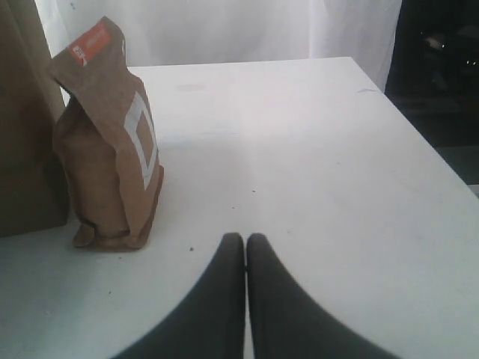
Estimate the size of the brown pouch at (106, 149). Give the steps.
True size ≈ 18.5 cm
Edge pixels: (83, 35), (127, 248)
Size in the image = √((127 - 83)² + (248 - 35)²) = 217 px
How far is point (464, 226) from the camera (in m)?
0.356
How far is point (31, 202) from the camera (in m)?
0.342
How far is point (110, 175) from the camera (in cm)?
29.9
